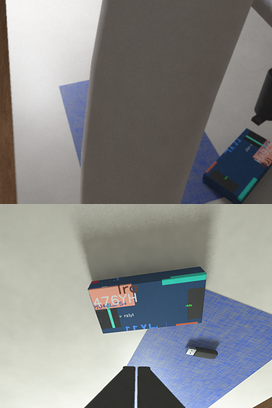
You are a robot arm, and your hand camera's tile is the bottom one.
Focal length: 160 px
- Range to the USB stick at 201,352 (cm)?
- 23.6cm
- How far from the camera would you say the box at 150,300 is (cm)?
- 17.2cm
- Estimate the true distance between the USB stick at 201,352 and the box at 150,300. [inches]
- 5.0in
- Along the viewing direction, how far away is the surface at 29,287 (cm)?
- 18.8cm
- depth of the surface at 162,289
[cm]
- 16.5cm
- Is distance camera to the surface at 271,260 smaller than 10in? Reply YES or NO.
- YES
